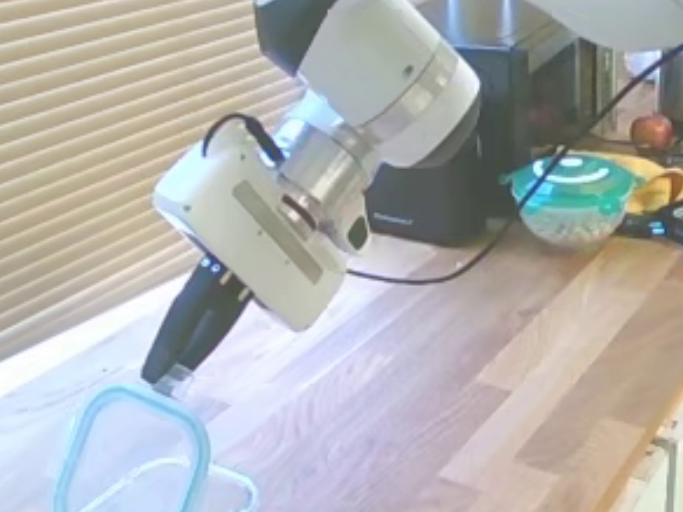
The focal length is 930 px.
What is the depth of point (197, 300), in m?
0.702
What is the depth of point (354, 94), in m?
0.650
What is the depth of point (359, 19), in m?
0.623
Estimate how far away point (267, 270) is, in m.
0.733
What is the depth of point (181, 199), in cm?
64.4
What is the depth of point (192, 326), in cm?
70.0
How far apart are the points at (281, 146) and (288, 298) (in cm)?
12.8
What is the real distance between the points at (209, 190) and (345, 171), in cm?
11.4
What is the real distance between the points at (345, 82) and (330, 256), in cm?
18.6
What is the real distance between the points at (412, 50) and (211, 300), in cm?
24.3
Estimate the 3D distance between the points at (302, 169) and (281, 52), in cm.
10.6
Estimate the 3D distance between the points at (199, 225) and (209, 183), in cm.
3.2
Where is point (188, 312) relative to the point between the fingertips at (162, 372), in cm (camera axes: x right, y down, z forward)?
2.1, -4.6, -0.4
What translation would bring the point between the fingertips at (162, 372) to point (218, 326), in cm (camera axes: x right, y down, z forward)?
3.8, -3.5, 1.6
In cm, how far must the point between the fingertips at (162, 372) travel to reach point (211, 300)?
6.7
